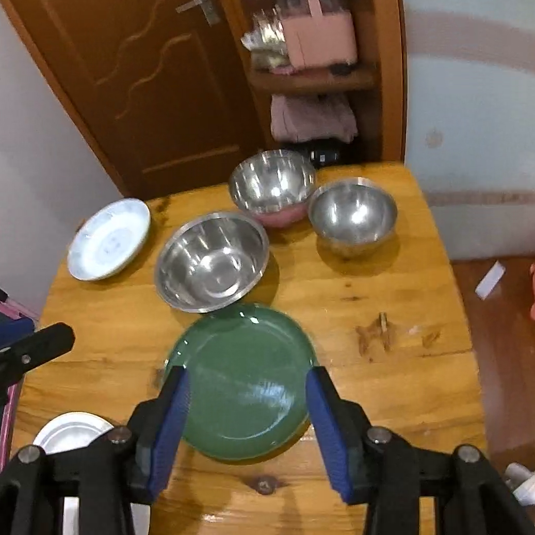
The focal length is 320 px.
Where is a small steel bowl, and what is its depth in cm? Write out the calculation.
Position in the image: (216, 256)
Opposite edges: (156, 289), (266, 234)
Span in pixels = sqrt((266 - 156)**2 + (289 - 234)**2) = 123 px
True span ~ 15.2 cm
Depth = focal length * true span / span in pixels = 320 * 15.2 / 123 = 39.5 cm
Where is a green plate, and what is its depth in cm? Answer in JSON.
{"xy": [247, 359], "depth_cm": 34.9}
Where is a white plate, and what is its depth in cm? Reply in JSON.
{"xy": [113, 236], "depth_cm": 53.8}
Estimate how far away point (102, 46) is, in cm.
91.7
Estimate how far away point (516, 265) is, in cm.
94.4
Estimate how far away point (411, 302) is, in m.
0.336
